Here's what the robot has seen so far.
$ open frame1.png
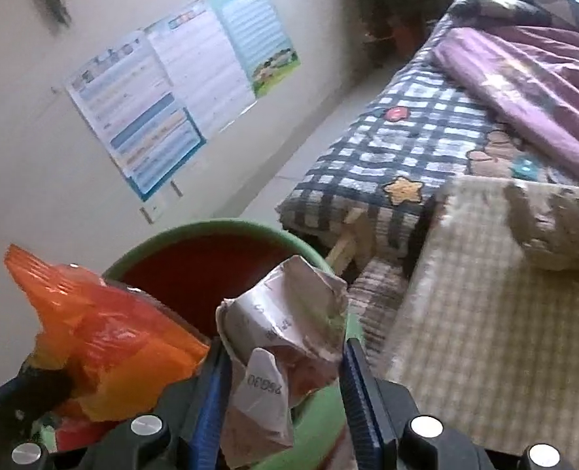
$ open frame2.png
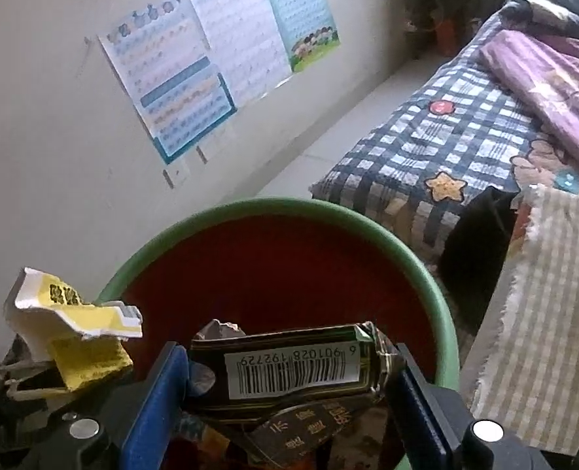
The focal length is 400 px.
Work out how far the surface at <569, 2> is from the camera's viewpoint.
42.8 inches
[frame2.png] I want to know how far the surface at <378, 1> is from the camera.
82.0 inches
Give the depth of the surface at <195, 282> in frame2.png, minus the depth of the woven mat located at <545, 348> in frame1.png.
3.8 inches
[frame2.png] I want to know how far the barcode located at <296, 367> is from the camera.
3.8 inches
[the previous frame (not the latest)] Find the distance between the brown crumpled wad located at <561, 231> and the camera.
8.4 inches
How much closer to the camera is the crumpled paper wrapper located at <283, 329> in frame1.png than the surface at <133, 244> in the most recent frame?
52.8 inches
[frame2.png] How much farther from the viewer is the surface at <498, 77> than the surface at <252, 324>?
30.2 inches
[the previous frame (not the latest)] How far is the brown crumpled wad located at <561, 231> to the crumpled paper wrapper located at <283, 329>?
8.2 inches
